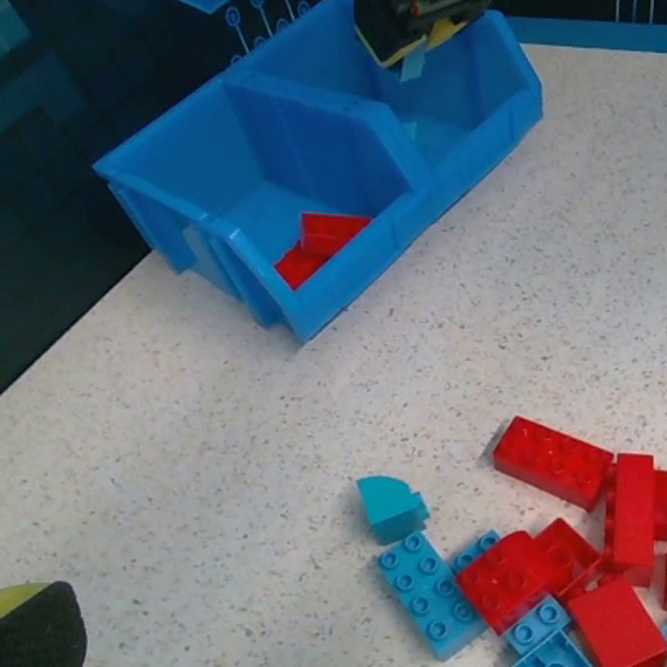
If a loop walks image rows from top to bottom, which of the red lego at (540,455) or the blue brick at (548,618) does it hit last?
the blue brick

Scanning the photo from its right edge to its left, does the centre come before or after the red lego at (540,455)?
after

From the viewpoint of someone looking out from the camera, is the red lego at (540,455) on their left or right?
right

